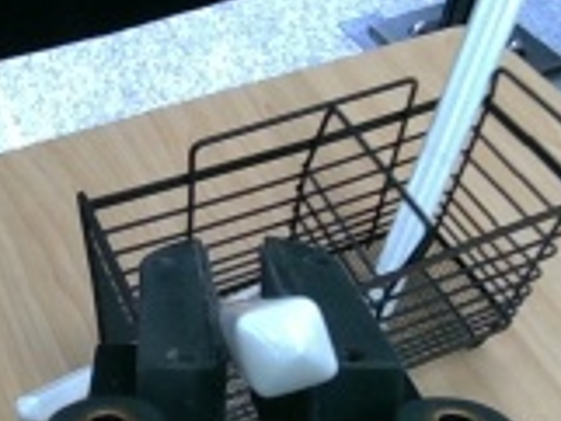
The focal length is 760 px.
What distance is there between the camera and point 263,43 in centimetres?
167.5

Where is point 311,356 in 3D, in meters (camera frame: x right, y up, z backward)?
(0.003, -0.015, -0.077)

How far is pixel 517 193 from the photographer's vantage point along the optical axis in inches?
20.51

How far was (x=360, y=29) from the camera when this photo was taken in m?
1.734

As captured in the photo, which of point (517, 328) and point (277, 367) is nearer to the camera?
point (277, 367)

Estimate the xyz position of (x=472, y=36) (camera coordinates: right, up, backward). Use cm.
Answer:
(8.4, 7.8, -36.2)

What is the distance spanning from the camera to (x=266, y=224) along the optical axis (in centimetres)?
48.3

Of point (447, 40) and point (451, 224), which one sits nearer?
point (451, 224)

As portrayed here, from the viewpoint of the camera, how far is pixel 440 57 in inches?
24.30

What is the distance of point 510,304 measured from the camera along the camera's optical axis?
0.404 m

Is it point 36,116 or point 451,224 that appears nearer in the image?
point 451,224

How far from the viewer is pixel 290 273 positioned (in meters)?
0.095

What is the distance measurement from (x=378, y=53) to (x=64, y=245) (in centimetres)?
29.6

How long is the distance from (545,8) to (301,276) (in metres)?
1.904

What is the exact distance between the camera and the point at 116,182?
499 mm

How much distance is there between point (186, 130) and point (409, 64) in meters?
0.186

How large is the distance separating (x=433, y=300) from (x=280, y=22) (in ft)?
4.522
